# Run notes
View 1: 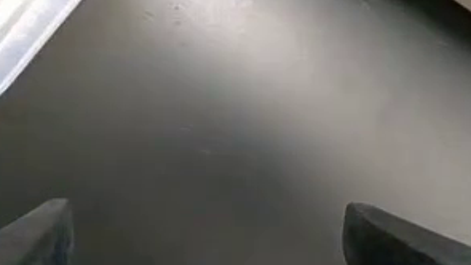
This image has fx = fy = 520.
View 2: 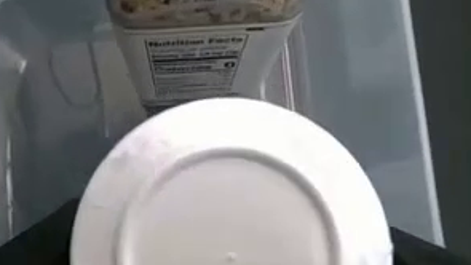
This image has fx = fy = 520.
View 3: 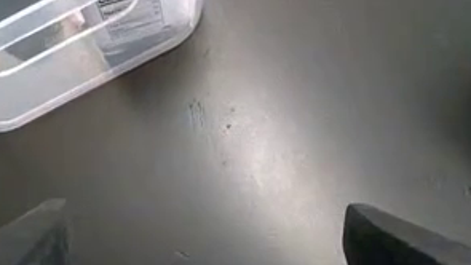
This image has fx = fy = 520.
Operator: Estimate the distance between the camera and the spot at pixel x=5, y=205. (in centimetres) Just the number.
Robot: 21.2
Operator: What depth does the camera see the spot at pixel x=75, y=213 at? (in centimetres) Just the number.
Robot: 21.2
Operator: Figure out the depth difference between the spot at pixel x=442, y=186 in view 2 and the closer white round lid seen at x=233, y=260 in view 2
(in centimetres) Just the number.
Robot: 12.0
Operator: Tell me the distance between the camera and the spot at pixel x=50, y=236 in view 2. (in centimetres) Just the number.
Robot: 8.3
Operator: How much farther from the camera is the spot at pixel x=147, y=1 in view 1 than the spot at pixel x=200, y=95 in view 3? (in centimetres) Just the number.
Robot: 4.9
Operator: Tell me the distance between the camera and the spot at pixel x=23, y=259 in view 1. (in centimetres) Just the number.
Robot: 7.8
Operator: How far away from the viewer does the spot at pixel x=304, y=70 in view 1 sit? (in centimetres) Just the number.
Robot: 28.2
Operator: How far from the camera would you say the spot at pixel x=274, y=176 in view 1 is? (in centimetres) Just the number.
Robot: 28.2
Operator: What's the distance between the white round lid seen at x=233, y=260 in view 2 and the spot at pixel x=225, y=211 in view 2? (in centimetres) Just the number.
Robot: 0.7
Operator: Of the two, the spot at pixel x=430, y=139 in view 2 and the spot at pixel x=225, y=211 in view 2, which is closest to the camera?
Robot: spot at pixel x=225, y=211 in view 2
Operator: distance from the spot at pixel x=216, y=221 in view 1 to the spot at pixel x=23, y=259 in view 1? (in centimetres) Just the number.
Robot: 20.6
